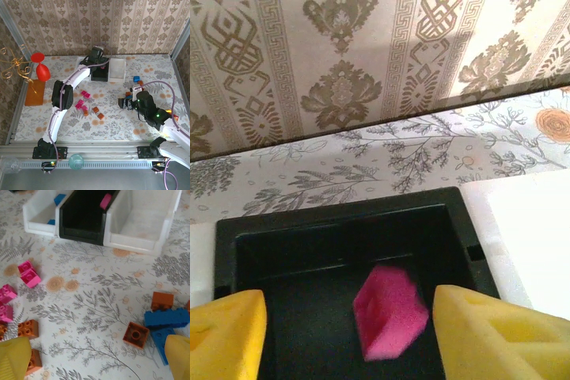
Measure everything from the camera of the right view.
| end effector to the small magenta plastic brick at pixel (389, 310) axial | 47 millimetres. |
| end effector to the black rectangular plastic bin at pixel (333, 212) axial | 59 millimetres. |
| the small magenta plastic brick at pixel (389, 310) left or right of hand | Right. |
